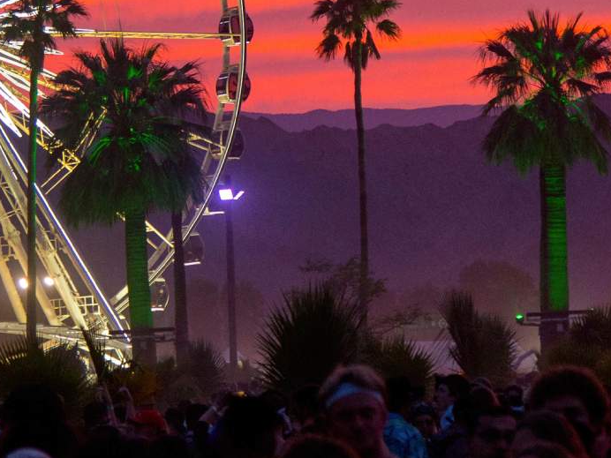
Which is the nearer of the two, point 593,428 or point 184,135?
point 593,428

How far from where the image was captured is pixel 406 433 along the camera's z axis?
1052 cm

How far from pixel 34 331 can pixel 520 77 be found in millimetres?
17727

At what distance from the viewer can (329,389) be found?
736cm

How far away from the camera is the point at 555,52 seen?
53.5 metres

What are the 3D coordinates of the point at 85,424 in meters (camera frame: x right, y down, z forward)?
(-1.74, 1.54, 14.27)

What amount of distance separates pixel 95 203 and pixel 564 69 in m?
14.7

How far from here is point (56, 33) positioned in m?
49.1

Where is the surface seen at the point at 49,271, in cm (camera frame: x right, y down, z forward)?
(-699, 115, 4909)

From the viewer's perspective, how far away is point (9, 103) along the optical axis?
46.3 metres

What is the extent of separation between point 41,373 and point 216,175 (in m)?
24.7

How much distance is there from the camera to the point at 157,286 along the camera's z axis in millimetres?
51516

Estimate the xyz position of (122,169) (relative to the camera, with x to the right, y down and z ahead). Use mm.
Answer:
(-5078, -1640, 49797)

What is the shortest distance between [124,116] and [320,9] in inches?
462

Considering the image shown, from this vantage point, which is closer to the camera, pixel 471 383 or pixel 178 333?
pixel 471 383

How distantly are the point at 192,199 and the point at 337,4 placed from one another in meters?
11.8

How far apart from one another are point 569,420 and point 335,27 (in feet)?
173

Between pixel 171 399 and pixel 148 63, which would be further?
pixel 148 63

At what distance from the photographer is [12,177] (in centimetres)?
4748

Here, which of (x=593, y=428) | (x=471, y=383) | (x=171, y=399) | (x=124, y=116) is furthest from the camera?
(x=124, y=116)

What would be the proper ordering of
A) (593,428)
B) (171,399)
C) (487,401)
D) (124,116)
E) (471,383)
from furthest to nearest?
(124,116) → (171,399) → (471,383) → (487,401) → (593,428)

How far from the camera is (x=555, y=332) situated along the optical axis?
51.1 meters

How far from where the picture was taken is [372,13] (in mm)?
59028
